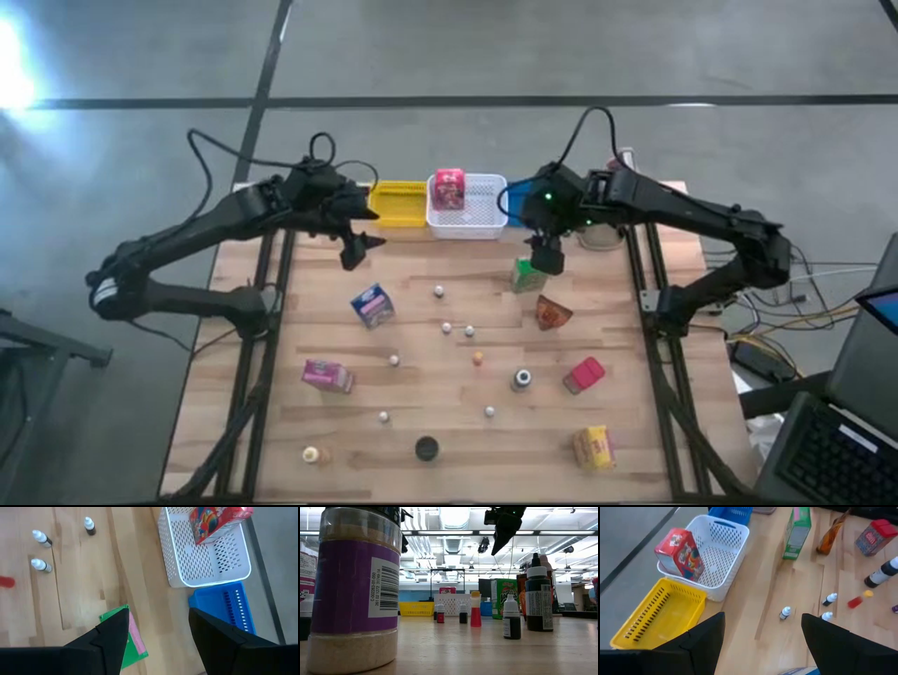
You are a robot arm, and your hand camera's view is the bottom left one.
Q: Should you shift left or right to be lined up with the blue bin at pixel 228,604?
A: Right.
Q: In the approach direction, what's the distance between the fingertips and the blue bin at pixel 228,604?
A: 0.223 metres.
